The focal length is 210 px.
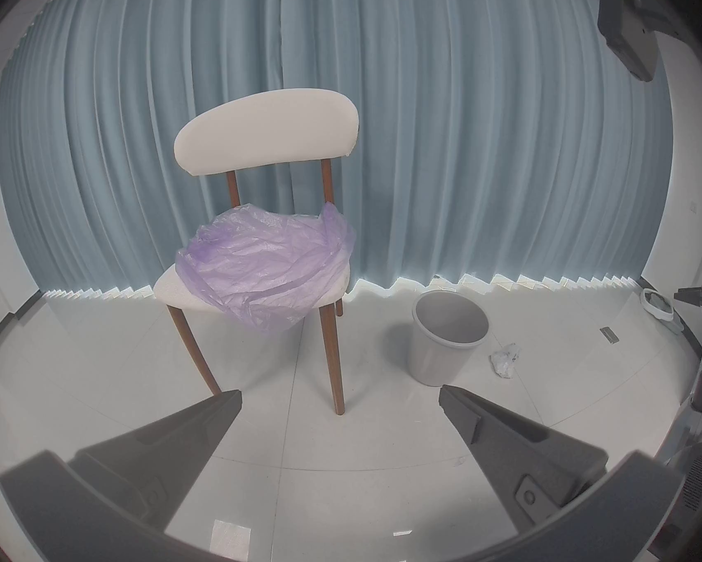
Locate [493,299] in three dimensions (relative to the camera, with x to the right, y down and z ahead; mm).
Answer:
(727, 91, 981)

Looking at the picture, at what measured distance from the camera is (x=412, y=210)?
0.902m

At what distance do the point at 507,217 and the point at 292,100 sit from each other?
3.200ft

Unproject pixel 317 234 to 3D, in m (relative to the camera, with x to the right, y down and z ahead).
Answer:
(-0.073, -0.103, 0.462)

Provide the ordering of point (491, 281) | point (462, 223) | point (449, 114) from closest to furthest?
1. point (449, 114)
2. point (462, 223)
3. point (491, 281)

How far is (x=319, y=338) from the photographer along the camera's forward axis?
79.7 centimetres

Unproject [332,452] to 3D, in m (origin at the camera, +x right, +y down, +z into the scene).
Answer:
(-0.041, 0.446, 0.462)

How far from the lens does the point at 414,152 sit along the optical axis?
0.776m

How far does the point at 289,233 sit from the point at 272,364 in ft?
1.571

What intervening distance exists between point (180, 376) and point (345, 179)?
0.938 metres

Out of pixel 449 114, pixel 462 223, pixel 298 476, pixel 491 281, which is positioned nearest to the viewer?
pixel 298 476

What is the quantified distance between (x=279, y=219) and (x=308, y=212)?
0.380 m

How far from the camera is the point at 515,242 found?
97.6cm

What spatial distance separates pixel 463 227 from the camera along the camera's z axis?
2.916ft

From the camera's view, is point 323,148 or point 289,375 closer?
point 323,148

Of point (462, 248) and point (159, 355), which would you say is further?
point (462, 248)

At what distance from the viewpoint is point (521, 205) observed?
85.4 centimetres

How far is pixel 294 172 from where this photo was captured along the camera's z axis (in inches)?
27.79

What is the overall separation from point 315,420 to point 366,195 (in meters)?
0.832

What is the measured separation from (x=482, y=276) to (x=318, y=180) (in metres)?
0.937

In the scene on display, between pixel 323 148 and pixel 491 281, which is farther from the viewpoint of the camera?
pixel 491 281

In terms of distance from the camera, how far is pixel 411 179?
838 millimetres

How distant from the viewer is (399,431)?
0.510 m
